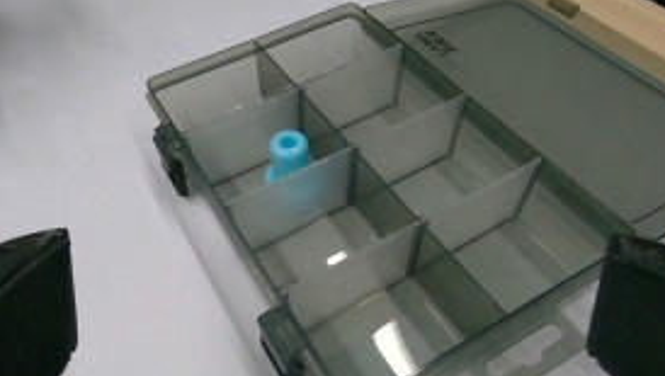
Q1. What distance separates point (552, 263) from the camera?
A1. about 9.7 inches

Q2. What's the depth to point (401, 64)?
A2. about 11.6 inches

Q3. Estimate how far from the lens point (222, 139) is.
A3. about 10.1 inches

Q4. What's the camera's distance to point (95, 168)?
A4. about 11.3 inches

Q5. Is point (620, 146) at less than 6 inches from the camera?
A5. no

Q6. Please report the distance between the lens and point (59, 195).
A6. about 10.8 inches

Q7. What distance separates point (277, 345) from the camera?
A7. about 7.5 inches

